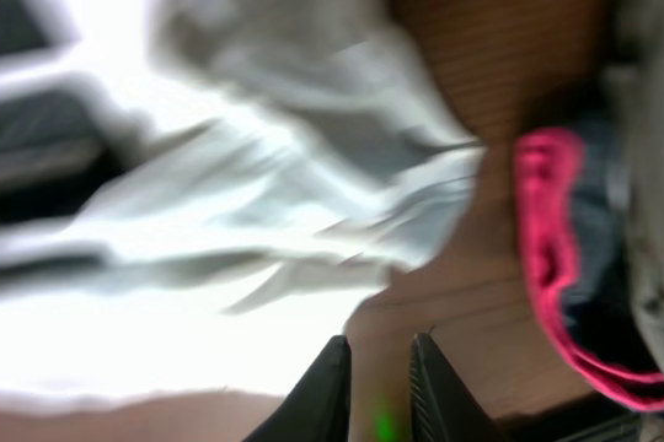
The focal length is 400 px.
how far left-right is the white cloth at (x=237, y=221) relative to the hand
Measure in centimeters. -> About 6.0 centimeters to the left.
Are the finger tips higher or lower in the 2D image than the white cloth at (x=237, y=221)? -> In the 2D image, the finger tips appear lower than the white cloth at (x=237, y=221).
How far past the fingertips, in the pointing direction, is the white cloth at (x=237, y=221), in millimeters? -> I'd say 79 millimeters.
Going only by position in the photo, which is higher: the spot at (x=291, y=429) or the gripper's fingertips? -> In the photo, the gripper's fingertips appear higher than the spot at (x=291, y=429).
